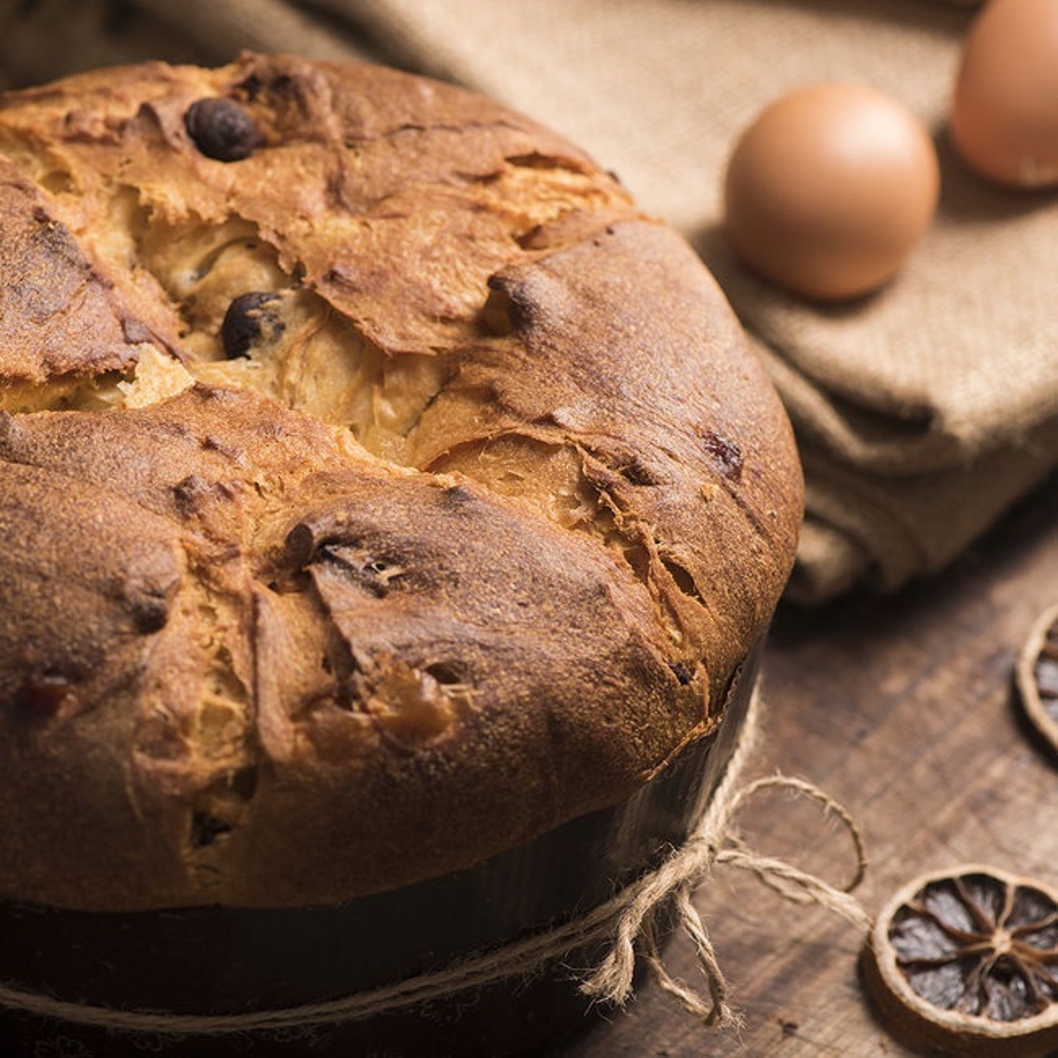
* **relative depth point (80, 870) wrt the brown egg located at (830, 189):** -16.1cm
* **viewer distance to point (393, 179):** 41.0cm
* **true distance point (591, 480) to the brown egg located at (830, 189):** 15.5cm
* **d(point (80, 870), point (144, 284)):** 10.4cm
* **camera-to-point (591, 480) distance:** 37.3cm
